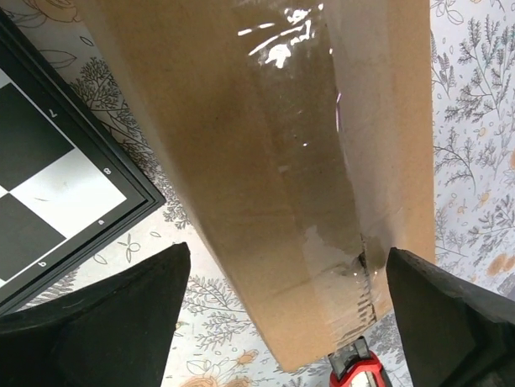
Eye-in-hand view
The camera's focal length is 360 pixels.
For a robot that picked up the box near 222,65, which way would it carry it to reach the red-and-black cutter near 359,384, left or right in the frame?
Right.
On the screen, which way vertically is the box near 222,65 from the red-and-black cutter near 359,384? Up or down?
Up.
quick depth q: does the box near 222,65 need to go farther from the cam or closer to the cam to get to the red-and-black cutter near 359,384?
Farther.
